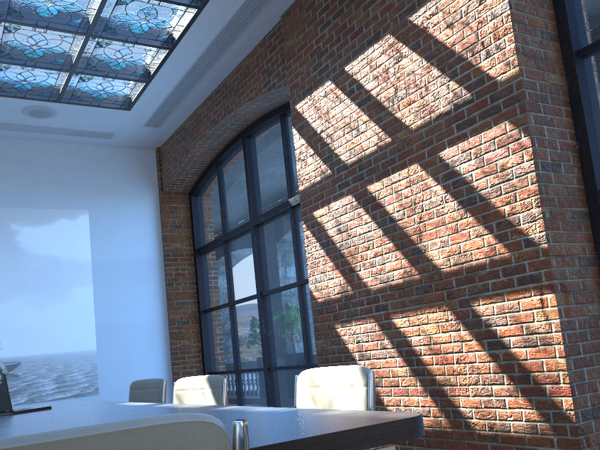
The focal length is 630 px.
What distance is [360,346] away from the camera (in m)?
4.67

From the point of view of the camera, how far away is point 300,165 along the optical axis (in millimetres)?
5469

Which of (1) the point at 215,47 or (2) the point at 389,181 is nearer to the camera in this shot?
(2) the point at 389,181

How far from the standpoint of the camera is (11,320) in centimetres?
750

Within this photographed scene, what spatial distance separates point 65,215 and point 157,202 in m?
1.22

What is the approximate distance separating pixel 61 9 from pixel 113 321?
404 centimetres

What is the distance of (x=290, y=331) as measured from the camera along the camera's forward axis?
258 inches

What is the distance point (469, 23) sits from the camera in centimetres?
378

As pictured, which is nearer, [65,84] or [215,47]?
[215,47]

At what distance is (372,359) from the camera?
14.9ft

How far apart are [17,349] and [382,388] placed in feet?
16.3

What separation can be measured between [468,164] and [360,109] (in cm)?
121

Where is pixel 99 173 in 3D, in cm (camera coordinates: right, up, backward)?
(-263, 68, -844)

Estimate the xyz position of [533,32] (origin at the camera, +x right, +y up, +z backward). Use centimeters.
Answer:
(132, 109, -359)

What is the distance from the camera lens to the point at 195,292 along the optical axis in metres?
8.60

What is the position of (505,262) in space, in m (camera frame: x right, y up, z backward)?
(1.15, -0.21, -3.49)

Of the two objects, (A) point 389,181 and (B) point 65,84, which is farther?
(B) point 65,84

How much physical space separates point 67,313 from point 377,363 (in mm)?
4796

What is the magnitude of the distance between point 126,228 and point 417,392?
5.43 m

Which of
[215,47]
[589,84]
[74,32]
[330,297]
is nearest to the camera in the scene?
[589,84]

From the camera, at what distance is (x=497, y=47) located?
359cm

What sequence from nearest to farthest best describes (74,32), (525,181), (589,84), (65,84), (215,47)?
(525,181) < (589,84) < (74,32) < (215,47) < (65,84)

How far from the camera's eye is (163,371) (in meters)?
8.24
